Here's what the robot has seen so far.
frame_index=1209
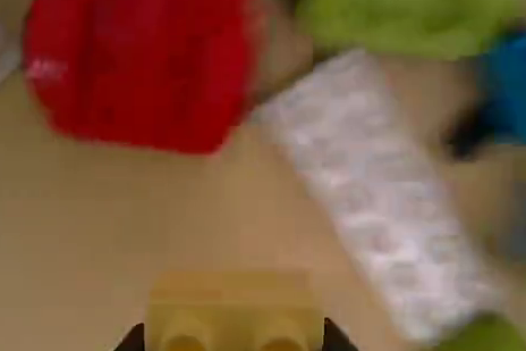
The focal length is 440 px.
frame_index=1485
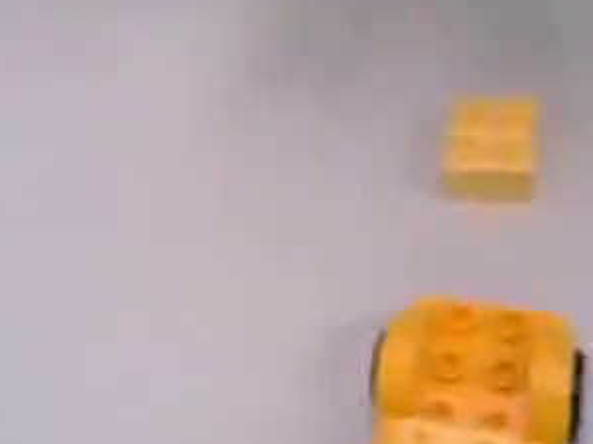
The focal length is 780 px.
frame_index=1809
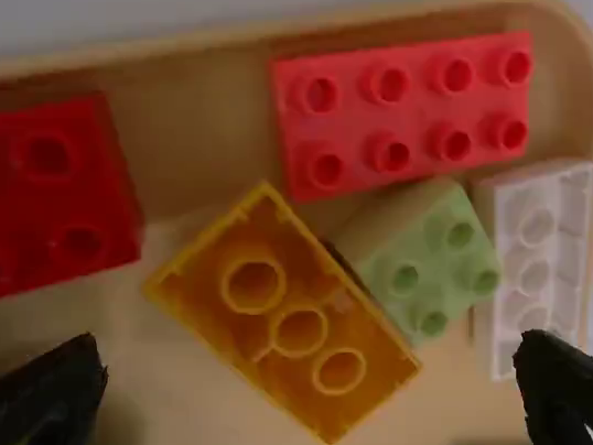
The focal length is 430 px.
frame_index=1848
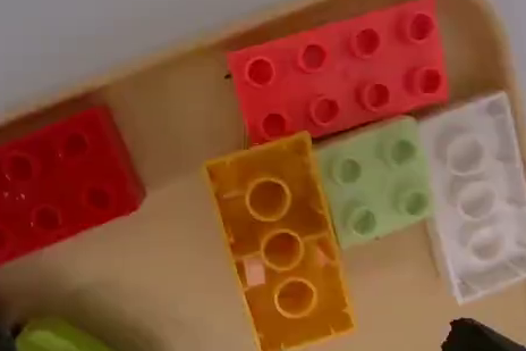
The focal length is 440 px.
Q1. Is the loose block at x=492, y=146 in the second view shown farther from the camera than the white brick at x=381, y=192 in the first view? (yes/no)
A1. Yes

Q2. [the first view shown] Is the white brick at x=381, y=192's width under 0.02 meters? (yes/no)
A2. No

